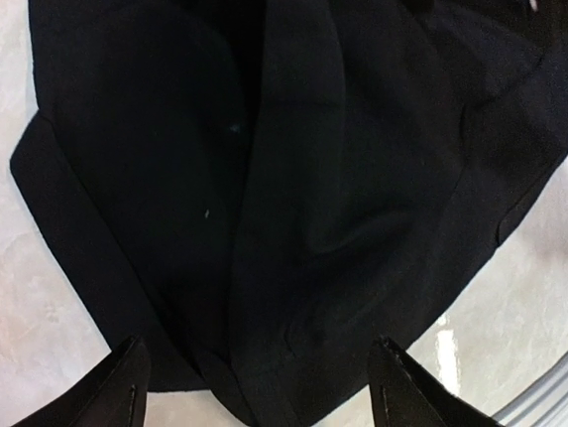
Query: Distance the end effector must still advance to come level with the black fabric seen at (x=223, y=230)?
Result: 7.8 cm.
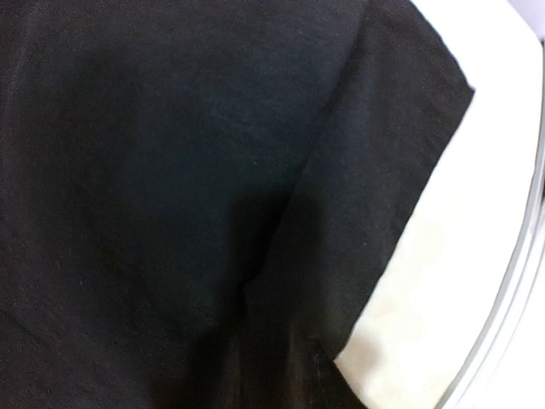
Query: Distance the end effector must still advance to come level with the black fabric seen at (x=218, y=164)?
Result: 6.2 cm.
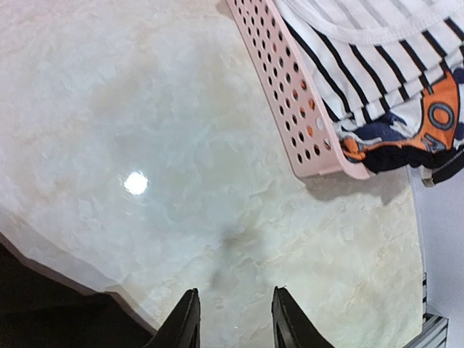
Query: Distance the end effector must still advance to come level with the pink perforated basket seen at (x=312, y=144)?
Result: 10.6 cm.
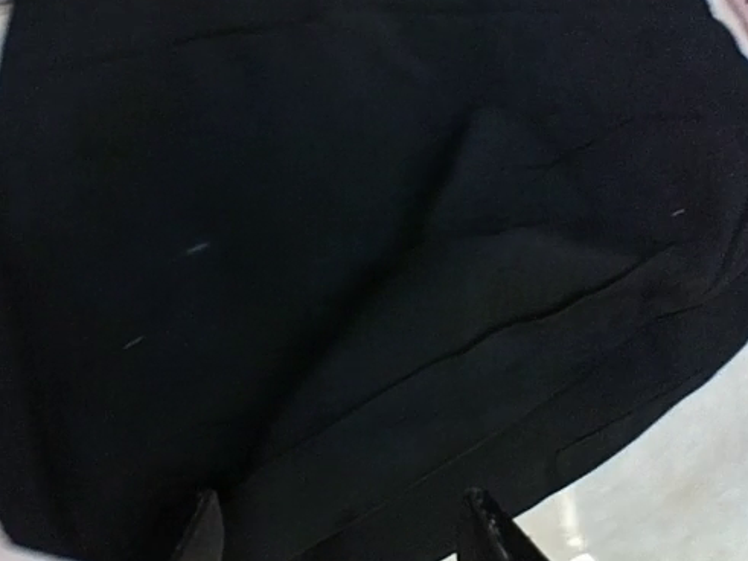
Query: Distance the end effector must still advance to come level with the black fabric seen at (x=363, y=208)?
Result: 15.6 cm.
